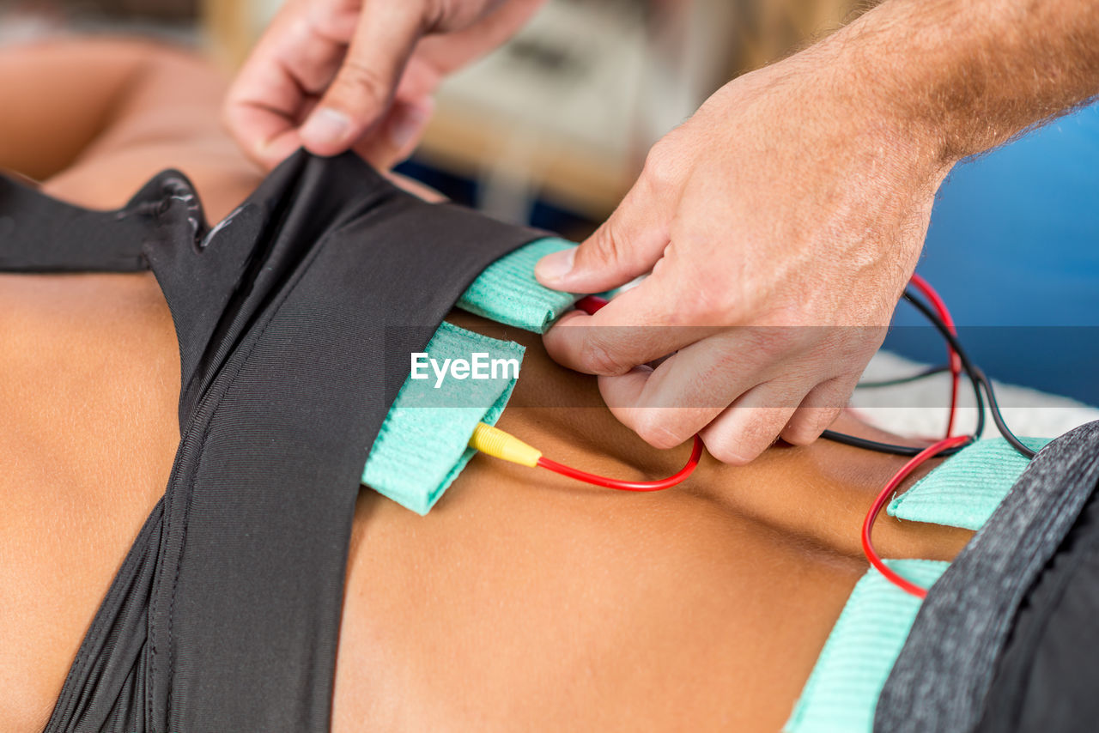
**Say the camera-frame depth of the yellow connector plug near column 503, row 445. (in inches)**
around 23.3 in

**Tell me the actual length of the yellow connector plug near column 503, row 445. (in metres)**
around 0.035 m

